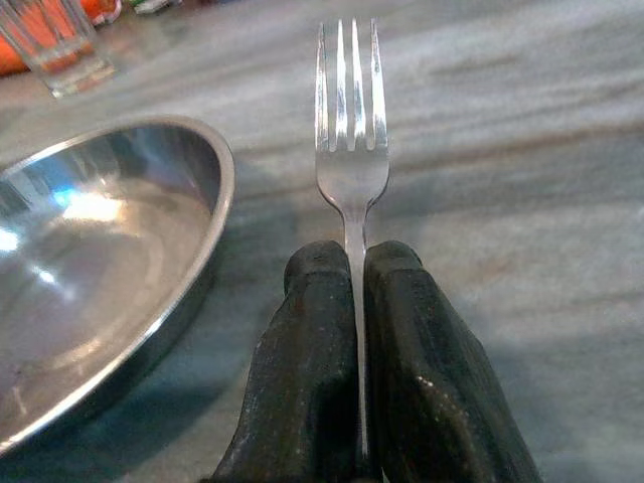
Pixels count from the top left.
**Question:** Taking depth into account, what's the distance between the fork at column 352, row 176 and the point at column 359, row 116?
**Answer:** 3.0 cm

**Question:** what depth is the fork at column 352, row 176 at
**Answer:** 13.5 cm

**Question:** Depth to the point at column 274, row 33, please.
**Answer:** 30.4 cm

